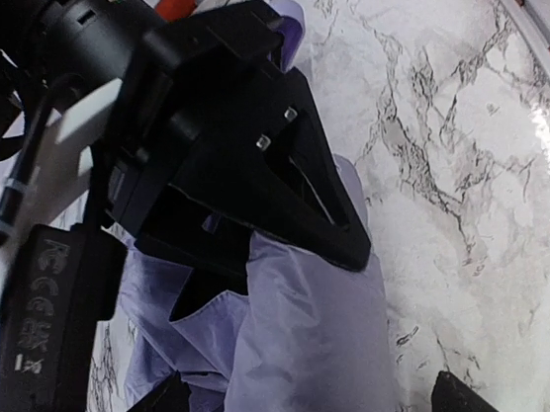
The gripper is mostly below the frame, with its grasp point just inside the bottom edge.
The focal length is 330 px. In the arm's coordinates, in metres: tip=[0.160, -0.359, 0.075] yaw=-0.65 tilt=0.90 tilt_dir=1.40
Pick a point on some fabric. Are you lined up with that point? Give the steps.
Fabric: pixel (285, 366)
Going straight down, the gripper lands at: (309, 395)
Gap right in the image: about -0.004 m
Gap up in the image: about 0.011 m
Image right, in the arm's axes = (cos(yaw), sin(yaw)) = (cos(-0.65), sin(-0.65)) = (0.796, -0.605)
Image up, in the arm's axes = (-sin(yaw), cos(yaw)) = (0.605, 0.796)
Move = gap right * image right + gap up * image up = -0.004 * (0.796, -0.605) + 0.011 * (0.605, 0.796) = (0.003, 0.011) m
New position = tip + move = (0.160, -0.359) + (0.003, 0.011) = (0.163, -0.348) m
Distance to move = sqrt(0.003^2 + 0.011^2) = 0.011 m
Lined up (within 0.02 m)? 0.011 < 0.02, so yes
